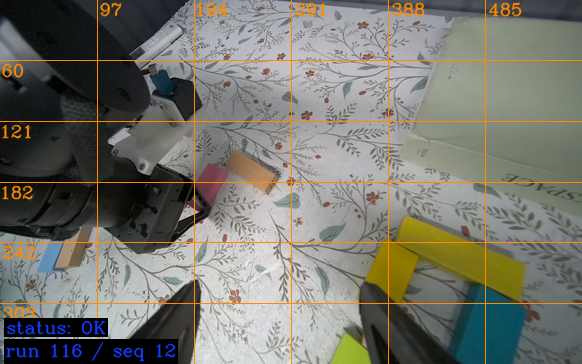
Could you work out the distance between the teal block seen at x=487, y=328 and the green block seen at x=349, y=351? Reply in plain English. Looks like 10.5 cm.
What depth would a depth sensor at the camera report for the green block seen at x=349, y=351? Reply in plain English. 16.8 cm.
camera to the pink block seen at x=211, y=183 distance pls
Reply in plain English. I'd estimate 27.3 cm.
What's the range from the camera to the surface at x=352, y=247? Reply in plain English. 21.3 cm or so.
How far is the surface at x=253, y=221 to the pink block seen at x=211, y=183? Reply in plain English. Straight line: 7.7 cm.
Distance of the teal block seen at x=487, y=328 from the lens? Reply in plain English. 15.5 cm from the camera.
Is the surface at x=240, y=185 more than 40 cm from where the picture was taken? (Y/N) N
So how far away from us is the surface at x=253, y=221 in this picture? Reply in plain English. 25.2 cm or so.
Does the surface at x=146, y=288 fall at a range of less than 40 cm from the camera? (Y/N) Y
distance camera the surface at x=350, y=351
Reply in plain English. Approximately 16.8 cm.
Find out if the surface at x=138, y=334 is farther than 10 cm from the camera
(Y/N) N
